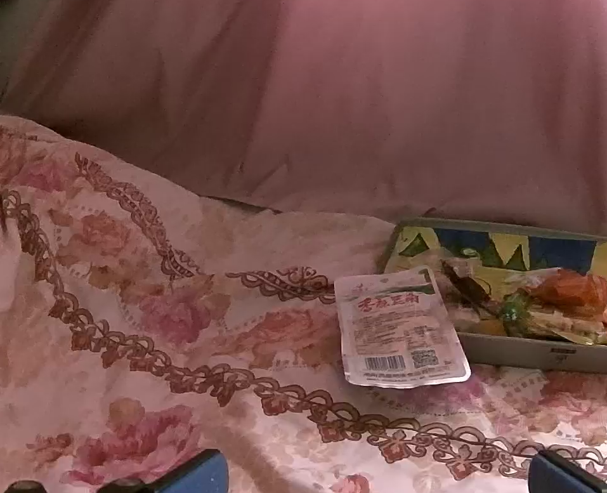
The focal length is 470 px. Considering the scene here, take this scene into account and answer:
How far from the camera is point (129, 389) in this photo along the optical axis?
386 mm

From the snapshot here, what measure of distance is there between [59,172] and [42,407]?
1.007 ft

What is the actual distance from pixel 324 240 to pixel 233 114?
38.5cm

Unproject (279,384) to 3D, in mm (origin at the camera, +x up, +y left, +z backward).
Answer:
(-115, 22, -382)

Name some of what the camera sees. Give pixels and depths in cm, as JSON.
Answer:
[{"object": "floral bedspread", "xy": [132, 306], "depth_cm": 49.9}, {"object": "white snack packet", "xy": [403, 328], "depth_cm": 39.7}]

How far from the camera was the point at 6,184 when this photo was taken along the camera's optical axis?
19.85 inches

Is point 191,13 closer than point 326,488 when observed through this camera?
No

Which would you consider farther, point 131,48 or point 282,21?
point 131,48

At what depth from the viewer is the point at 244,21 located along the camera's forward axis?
827mm

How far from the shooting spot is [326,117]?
0.813 meters

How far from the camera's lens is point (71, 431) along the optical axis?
337 mm

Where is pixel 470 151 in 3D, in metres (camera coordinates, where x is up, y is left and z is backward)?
(0.167, -0.273, -0.748)

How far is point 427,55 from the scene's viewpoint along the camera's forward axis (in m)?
0.737

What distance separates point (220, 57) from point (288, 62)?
0.173 m

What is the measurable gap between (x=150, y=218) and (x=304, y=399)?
34.7 cm

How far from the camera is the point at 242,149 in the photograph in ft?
2.894

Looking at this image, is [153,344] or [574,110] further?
[574,110]

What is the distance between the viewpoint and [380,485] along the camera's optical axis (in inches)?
10.87
